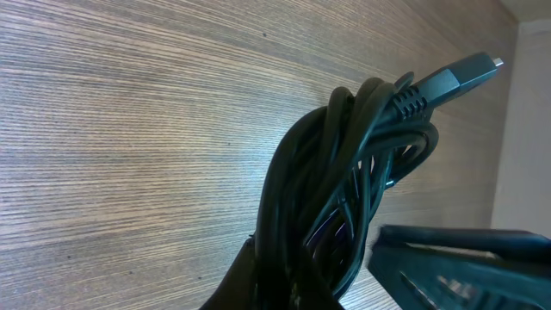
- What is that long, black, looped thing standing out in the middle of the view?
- It looks like a bundled-up black cable.
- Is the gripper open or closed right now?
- It's hard to tell, because only a dark part at the lower right shows clearly and the rest is hidden or out of view.
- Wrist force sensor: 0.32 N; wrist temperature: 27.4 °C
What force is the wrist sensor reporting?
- The wrist force sensor reports 0.32 N.
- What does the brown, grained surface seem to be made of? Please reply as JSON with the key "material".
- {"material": "wood or wood-look laminate"}
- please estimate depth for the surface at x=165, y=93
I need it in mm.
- The camera is 214 mm from the surface at x=165, y=93.
